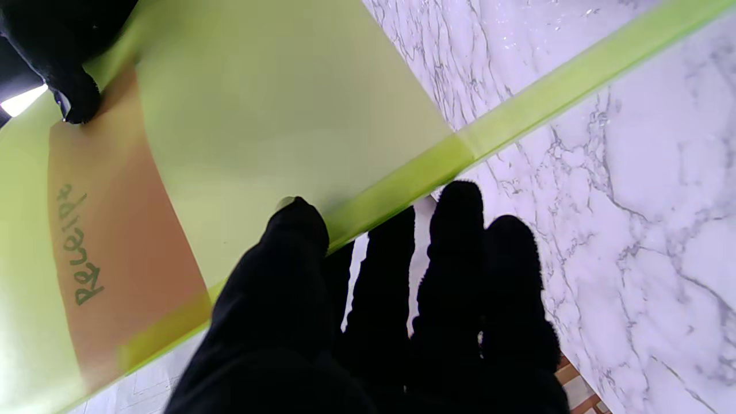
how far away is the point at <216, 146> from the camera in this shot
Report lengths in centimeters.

Around 17.3 centimeters.

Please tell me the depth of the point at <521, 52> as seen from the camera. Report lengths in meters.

About 0.264 meters.

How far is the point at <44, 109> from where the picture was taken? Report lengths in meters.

0.204 meters or so.

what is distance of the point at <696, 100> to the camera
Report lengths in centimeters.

I'd estimate 15.8 centimeters.

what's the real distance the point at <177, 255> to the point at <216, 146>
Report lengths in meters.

approx 0.062 meters

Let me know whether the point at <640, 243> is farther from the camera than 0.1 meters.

yep

